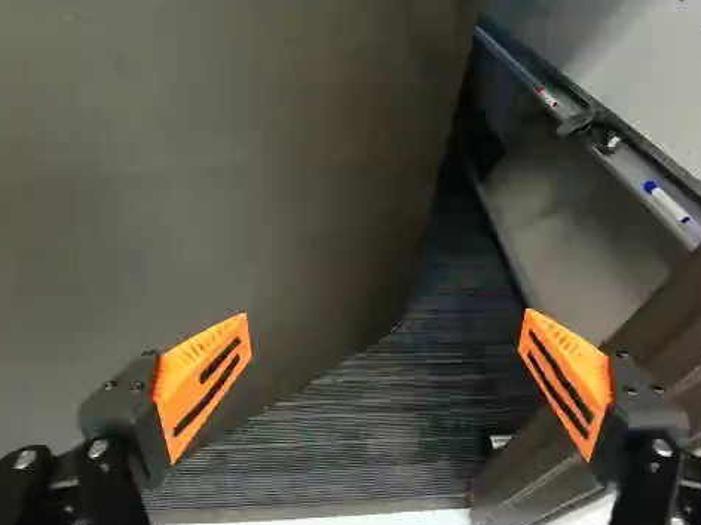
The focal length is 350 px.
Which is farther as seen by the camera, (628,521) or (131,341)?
(131,341)

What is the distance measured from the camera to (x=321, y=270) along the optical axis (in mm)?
773

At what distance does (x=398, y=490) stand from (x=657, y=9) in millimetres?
1260

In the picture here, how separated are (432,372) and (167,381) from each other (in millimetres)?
1086

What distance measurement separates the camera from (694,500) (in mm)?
98

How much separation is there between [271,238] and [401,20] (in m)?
0.404

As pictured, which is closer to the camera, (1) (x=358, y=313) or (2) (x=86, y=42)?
(2) (x=86, y=42)

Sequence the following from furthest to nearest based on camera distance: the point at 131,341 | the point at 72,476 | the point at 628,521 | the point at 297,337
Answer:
the point at 297,337, the point at 131,341, the point at 72,476, the point at 628,521

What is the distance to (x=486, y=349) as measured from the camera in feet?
3.889

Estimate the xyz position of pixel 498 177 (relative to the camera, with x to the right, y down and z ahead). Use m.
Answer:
(0.713, -0.413, 1.628)

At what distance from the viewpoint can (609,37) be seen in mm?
800

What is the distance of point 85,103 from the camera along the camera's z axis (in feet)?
1.187

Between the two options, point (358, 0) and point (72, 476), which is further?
point (358, 0)

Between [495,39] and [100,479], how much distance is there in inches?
71.71

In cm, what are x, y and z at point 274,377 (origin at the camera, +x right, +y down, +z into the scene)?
(-19.4, 29.4, 94.9)

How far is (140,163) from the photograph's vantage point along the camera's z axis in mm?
432

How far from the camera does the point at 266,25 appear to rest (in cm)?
40.7

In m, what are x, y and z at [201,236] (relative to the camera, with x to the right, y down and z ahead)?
(-0.222, -0.040, 0.547)

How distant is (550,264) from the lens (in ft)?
3.956

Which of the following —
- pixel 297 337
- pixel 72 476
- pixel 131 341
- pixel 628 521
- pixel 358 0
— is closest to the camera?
pixel 628 521

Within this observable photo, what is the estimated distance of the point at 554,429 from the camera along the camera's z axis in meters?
0.533

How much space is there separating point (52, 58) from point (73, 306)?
1.019ft

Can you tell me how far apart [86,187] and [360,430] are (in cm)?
86.7
